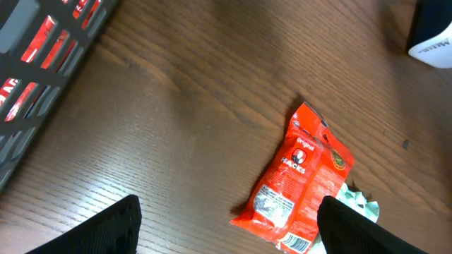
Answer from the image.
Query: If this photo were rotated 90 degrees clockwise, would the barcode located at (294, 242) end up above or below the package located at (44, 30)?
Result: below
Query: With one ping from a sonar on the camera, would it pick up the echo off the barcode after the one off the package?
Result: yes
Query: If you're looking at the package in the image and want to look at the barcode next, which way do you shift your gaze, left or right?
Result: right
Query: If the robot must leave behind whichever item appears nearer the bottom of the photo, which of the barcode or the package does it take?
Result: the package
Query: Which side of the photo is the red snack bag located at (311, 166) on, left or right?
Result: right
